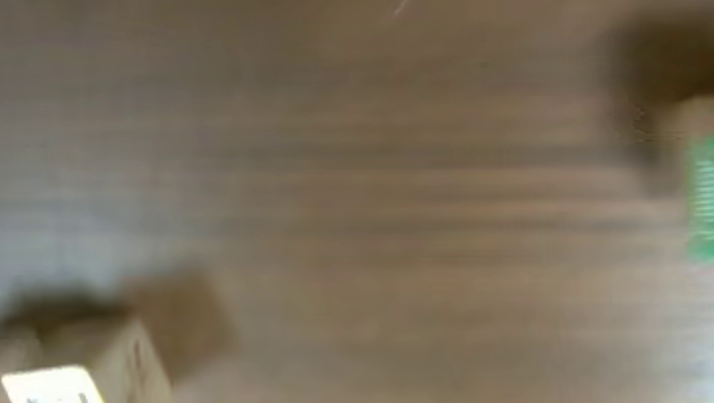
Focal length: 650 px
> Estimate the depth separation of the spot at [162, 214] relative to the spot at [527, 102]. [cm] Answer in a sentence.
The spot at [162, 214] sits deeper in the scene than the spot at [527, 102], by 3.7cm.
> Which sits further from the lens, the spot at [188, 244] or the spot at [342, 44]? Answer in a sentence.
Seen from the camera, of the spot at [342, 44] and the spot at [188, 244] the further one is the spot at [188, 244].
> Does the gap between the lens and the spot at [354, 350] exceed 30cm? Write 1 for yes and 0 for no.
0
